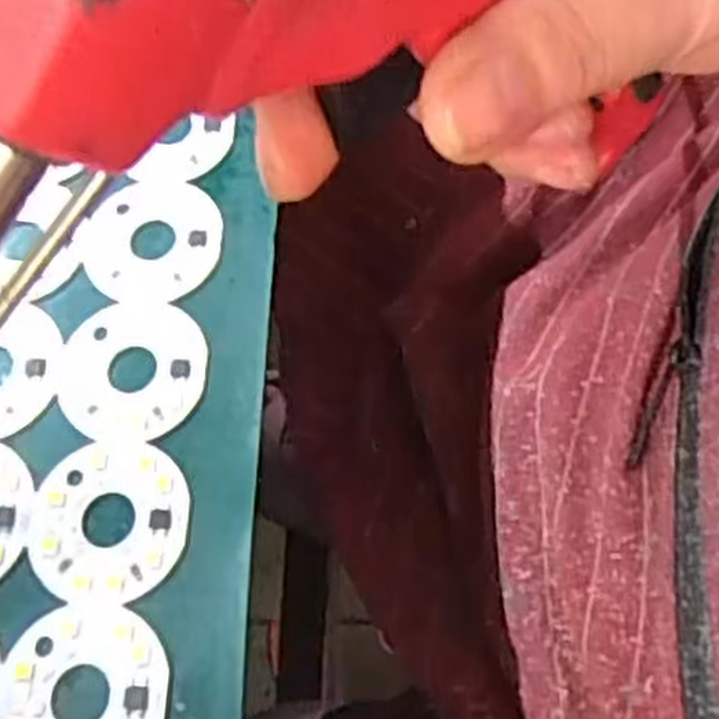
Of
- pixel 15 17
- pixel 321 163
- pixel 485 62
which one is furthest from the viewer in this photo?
pixel 321 163

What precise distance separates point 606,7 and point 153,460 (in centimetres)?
12.1

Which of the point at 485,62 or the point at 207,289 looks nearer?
the point at 485,62

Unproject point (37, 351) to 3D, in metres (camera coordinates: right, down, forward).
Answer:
(-0.068, -0.002, 0.212)

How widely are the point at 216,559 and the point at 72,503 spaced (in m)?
0.031

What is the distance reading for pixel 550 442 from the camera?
0.887 ft

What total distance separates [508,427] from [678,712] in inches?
3.34

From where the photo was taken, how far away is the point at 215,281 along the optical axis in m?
0.218

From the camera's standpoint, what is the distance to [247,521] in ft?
0.654

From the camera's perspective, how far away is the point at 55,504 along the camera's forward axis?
0.201 m

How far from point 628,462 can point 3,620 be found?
15.3 cm

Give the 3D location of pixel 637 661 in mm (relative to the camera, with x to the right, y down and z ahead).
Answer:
(65, 69, 244)

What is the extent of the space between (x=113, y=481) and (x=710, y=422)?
0.127 m

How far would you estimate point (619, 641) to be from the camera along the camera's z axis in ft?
0.814

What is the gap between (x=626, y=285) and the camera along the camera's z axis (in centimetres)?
28.2

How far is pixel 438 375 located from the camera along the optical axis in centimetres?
32.3

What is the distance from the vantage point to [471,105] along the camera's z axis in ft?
0.516

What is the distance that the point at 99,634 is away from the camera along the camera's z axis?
19.1 centimetres

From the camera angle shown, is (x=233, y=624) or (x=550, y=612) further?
(x=550, y=612)

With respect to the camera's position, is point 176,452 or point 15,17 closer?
point 15,17

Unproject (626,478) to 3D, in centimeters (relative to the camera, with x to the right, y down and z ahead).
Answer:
(6.8, 3.0, 26.1)

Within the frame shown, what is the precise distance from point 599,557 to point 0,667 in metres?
0.143

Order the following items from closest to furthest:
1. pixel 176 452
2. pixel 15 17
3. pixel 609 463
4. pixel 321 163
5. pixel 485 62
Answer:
pixel 15 17 → pixel 485 62 → pixel 321 163 → pixel 176 452 → pixel 609 463
